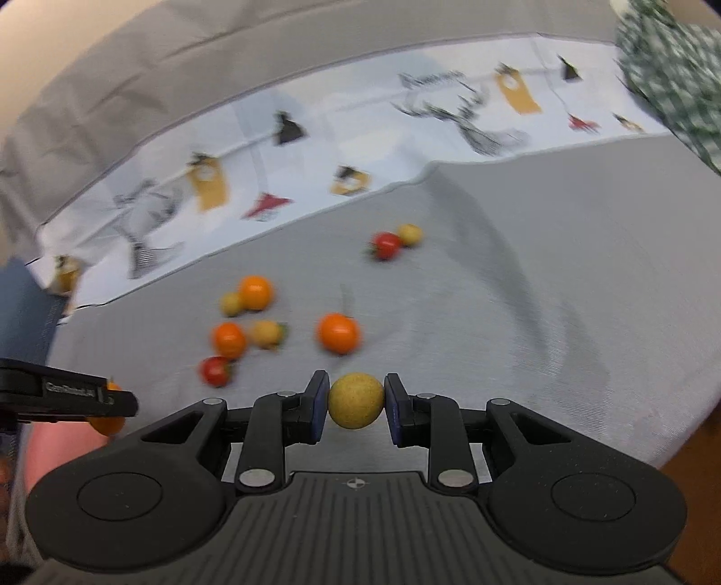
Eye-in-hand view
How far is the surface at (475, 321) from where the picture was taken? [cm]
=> About 27.9 cm
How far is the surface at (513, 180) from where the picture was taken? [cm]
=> About 39.4 cm
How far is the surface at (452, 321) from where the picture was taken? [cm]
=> About 28.6 cm
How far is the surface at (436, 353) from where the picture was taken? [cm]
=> About 27.0 cm
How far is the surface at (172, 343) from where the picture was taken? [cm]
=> About 35.6 cm
